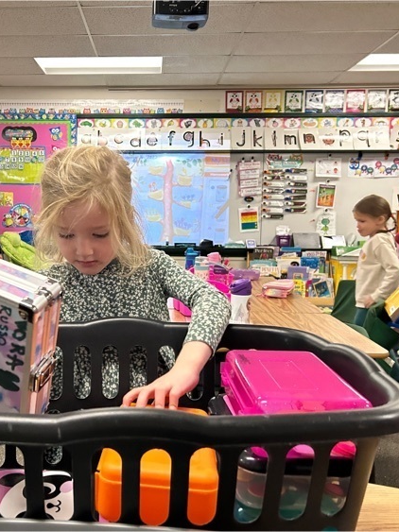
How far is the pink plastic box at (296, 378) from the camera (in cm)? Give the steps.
Edge pixels: (224, 398), (365, 398)
Real size ≈ 16.1 cm
Size in pixels = 365 - 224 = 141 px
Focal length ≈ 510 px
Depth = focal length * real size / size in pixels = 510 * 16.1 / 141 = 58.2 cm
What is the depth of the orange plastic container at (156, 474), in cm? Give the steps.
Edge pixels: (94, 474), (218, 474)
Real size ≈ 10.5 cm
Size in pixels = 218 - 94 = 124 px
Depth = focal length * real size / size in pixels = 510 * 10.5 / 124 = 43.2 cm
